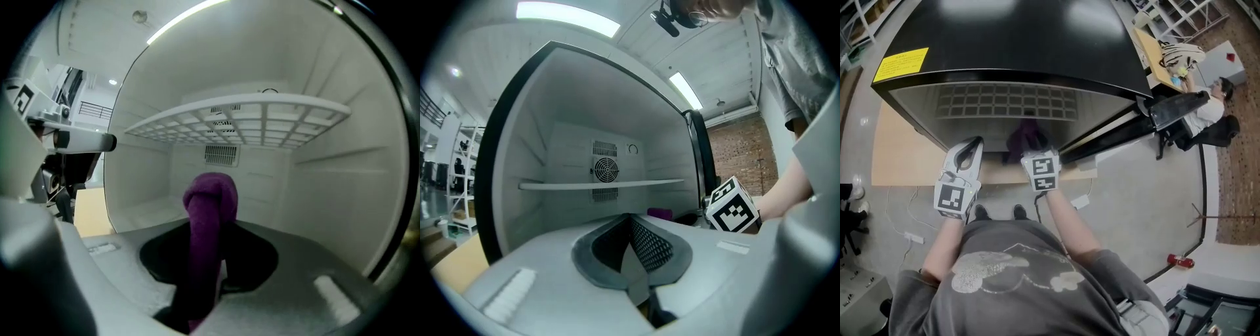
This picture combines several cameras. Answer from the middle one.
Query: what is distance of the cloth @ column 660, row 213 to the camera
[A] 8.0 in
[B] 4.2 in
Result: A
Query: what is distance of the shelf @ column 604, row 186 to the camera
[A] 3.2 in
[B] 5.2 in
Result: B
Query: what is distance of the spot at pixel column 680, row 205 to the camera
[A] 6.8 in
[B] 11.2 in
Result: B
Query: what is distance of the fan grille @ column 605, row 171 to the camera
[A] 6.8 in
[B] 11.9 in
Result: B
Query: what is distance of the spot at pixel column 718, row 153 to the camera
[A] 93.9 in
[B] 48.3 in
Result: A
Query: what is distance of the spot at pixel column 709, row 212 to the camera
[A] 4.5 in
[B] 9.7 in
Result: A
